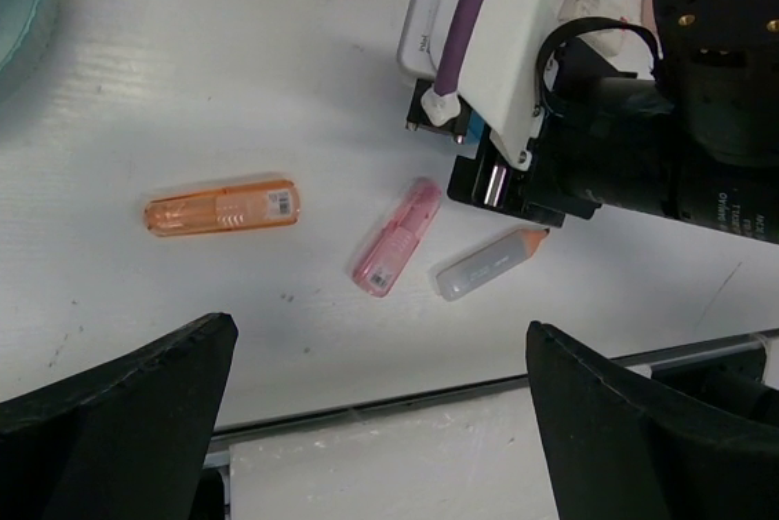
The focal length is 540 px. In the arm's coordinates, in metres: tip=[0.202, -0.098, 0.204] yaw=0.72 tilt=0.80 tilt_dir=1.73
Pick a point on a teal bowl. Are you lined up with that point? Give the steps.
Teal bowl: pixel (7, 4)
Going straight down, the gripper lands at: (233, 232)
Error right in the picture ≈ -0.092 m
Error up in the picture ≈ 0.107 m
Picture right, in the arm's axes = (cos(yaw), sin(yaw)) = (cos(0.72), sin(0.72)) = (0.752, 0.659)
Picture up, in the arm's axes = (-sin(yaw), cos(yaw)) = (-0.659, 0.752)
Move = error right · picture right + error up · picture up = -0.092 · (0.752, 0.659) + 0.107 · (-0.659, 0.752) = (-0.140, 0.020) m
New position = tip + move = (0.202, -0.098) + (-0.140, 0.020) = (0.062, -0.078) m
Length of the move = √((-0.140)² + 0.020²) = 0.141 m
Lined up (within 0.02 m)? 0.141 ≥ 0.02, so no
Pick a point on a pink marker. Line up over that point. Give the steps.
Pink marker: pixel (385, 262)
Going straight down, the gripper lands at: (233, 232)
Error right in the picture ≈ 0.096 m
Error up in the picture ≈ -0.027 m
Picture right, in the arm's axes = (cos(yaw), sin(yaw)) = (cos(0.72), sin(0.72)) = (0.752, 0.659)
Picture up, in the arm's axes = (-sin(yaw), cos(yaw)) = (-0.659, 0.752)
Move = error right · picture right + error up · picture up = 0.096 · (0.752, 0.659) + (-0.027) · (-0.659, 0.752) = (0.090, 0.043) m
New position = tip + move = (0.202, -0.098) + (0.090, 0.043) = (0.292, -0.055) m
Length of the move = √(0.090² + 0.043²) = 0.100 m
Lined up before the move (within 0.02 m)? 0.100 ≥ 0.02, so no
